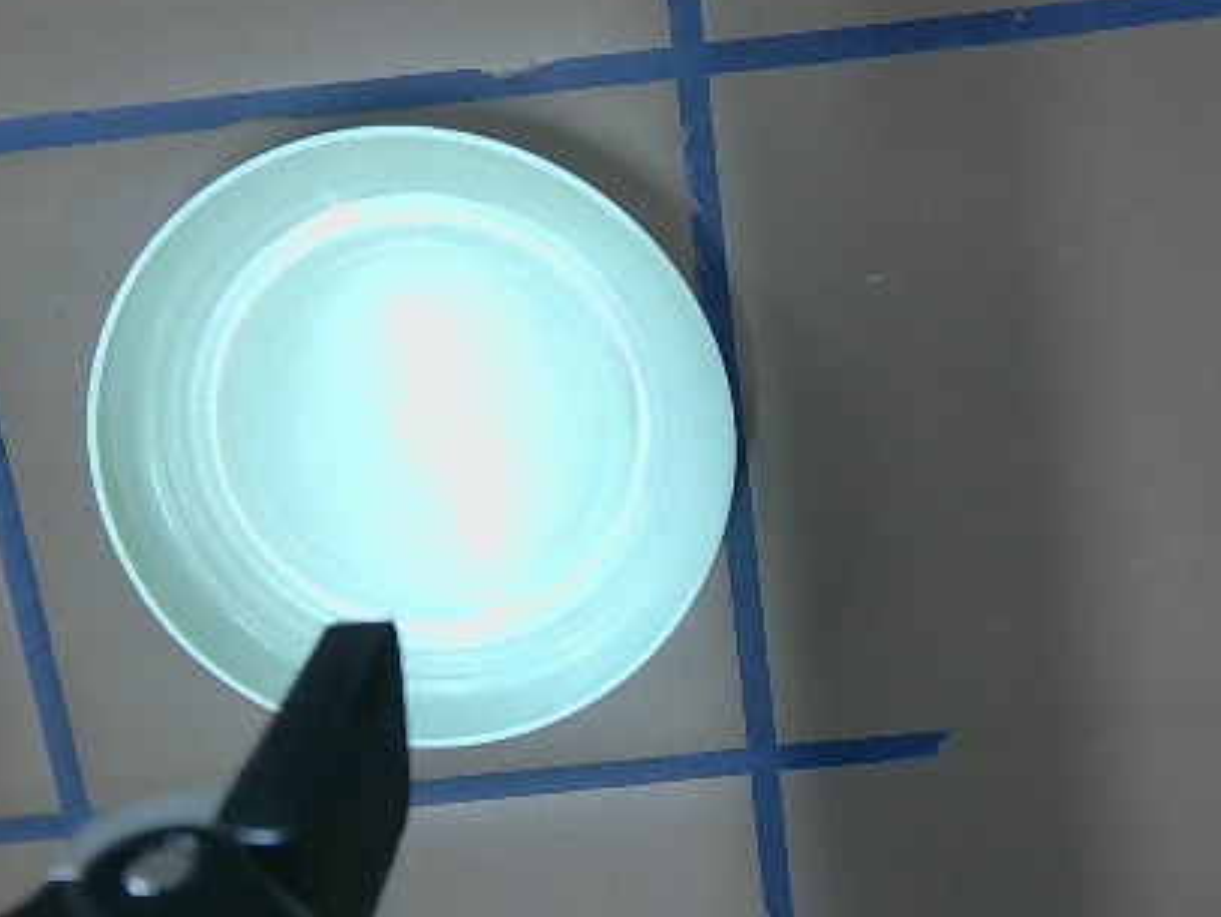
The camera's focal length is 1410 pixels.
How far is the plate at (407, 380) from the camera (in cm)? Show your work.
Actual span ≈ 19.7 cm
Opposite edges: (97, 349), (725, 512)
Span in pixels = √((725 - 97)² + (512 - 349)²) = 649 px
Depth = focal length · actual span / span in pixels = 1410 · 19.7 / 649 = 42.8 cm
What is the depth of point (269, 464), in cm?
44.9
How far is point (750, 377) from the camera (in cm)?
45.0
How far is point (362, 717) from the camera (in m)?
0.128
